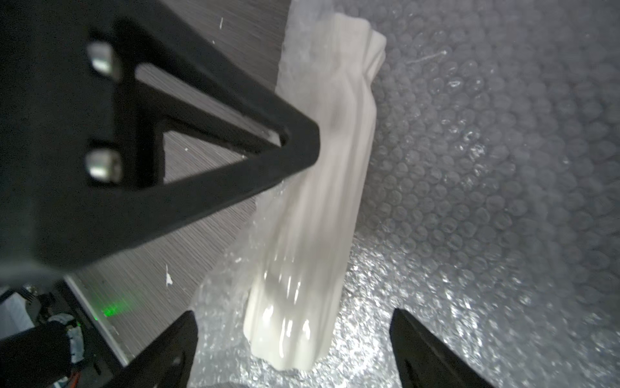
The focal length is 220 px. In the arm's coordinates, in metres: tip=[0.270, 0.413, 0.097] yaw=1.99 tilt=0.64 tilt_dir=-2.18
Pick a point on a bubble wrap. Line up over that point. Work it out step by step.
Bubble wrap: pixel (486, 167)
Going straight down, the gripper lands at: (337, 273)
Gap right in the image ~ 0.094 m
Gap up in the image ~ 0.071 m
Image right, in the arm's axes = (cos(yaw), sin(yaw)) = (cos(1.99), sin(1.99)) = (-0.407, 0.913)
Image up, in the arm's axes = (-sin(yaw), cos(yaw)) = (-0.913, -0.407)
Move = gap right * image right + gap up * image up = 0.094 * (-0.407, 0.913) + 0.071 * (-0.913, -0.407) = (-0.103, 0.057) m
Target = tip + move = (0.270, 0.413) + (-0.103, 0.057) = (0.167, 0.470) m
Length of the move = sqrt((-0.103)**2 + 0.057**2) = 0.118 m
Lined up before the move (within 0.02 m)? 0.118 >= 0.02, so no
